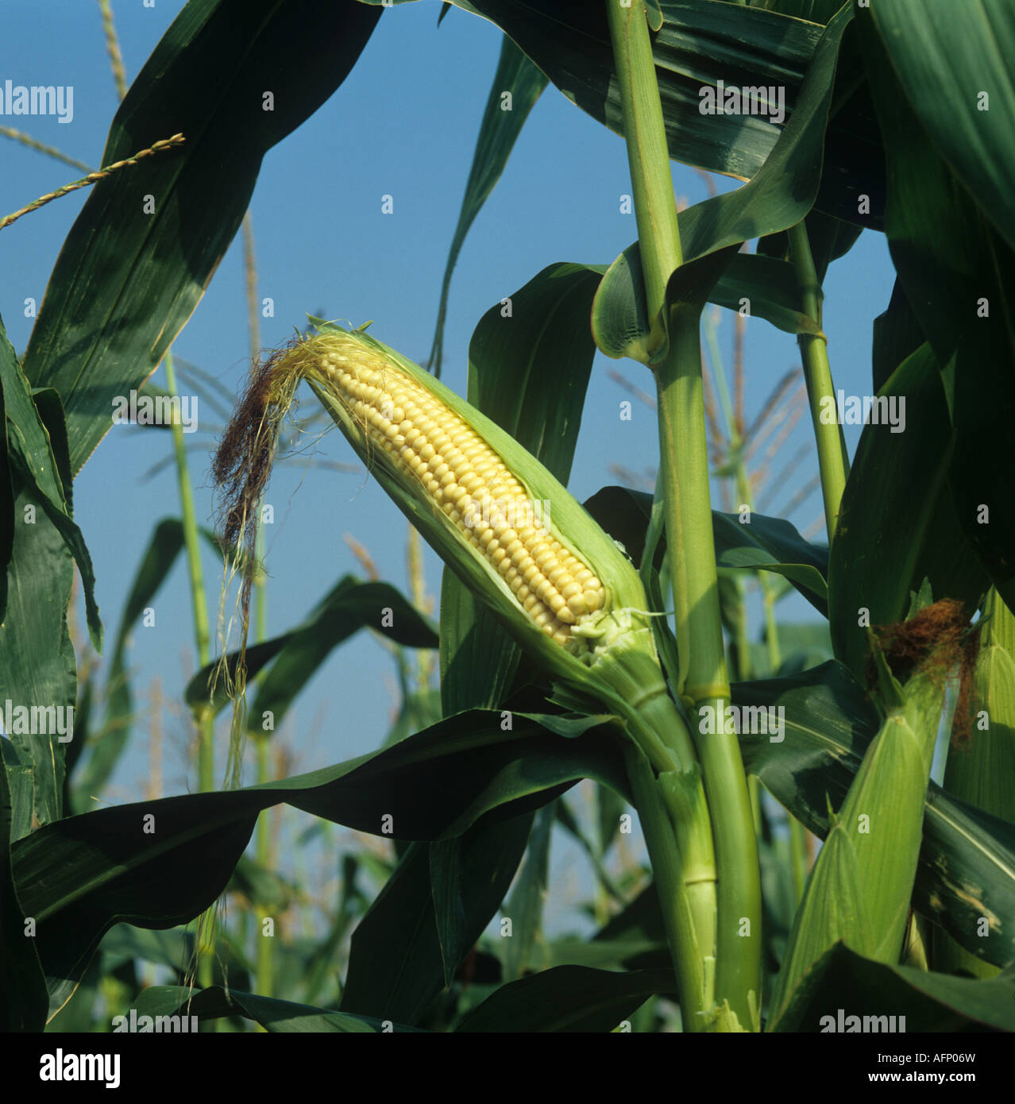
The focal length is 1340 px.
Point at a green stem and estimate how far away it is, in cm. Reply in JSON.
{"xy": [203, 653], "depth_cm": 160.4}
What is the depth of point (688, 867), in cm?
97.9
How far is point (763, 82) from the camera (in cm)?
117.4
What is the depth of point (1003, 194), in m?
0.86
